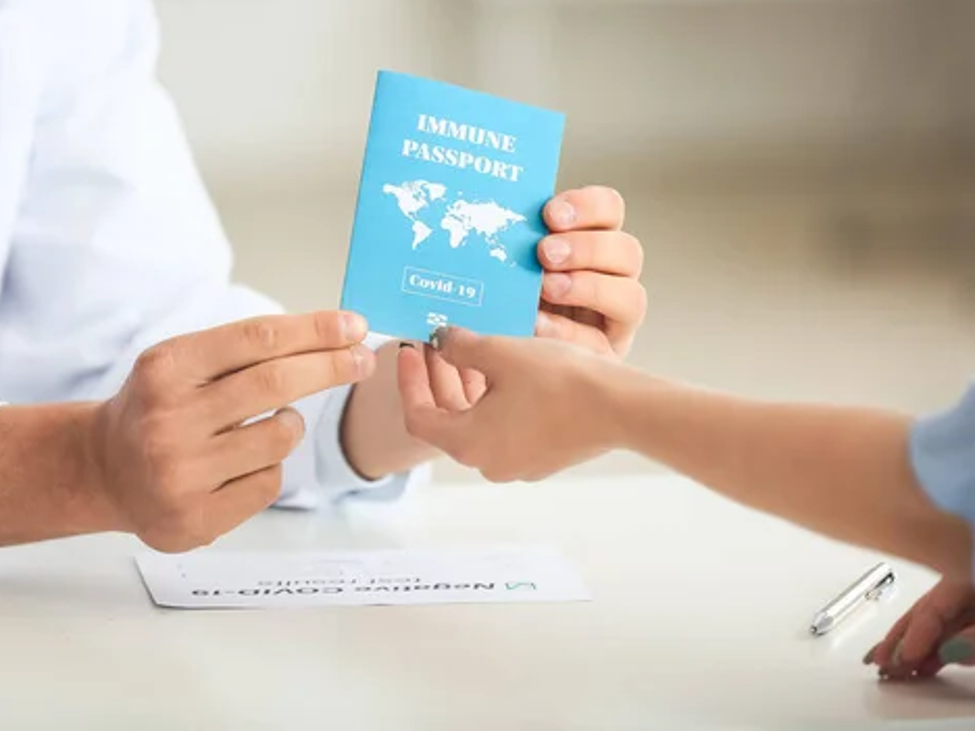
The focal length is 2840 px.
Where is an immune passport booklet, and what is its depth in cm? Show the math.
Location: (451, 211)
Edge pixels: (430, 336), (467, 90)
Apparent span = √((467 - 430)² + (336 - 90)²) = 249 px
Actual span ≈ 12.6 cm
Distance from the camera = focal length · actual span / apparent span = 2840 · 12.6 / 249 = 143.7 cm
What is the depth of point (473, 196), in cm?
144.2
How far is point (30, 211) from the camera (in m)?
1.745
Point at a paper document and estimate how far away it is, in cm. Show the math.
Location: (359, 580)
Edge pixels: (146, 580), (580, 580)
Apparent span = 580 - 146 = 434 px
Actual span ≈ 22.4 cm
Distance from the camera = focal length · actual span / apparent span = 2840 · 22.4 / 434 = 146.6 cm
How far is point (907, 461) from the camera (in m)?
1.187
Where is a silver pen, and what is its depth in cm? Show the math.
Location: (853, 598)
Edge pixels: (809, 629), (892, 571)
Apparent span = √((892 - 809)² + (629 - 571)²) = 101 px
Actual span ≈ 5.1 cm
Distance from the camera = focal length · actual span / apparent span = 2840 · 5.1 / 101 = 143.4 cm
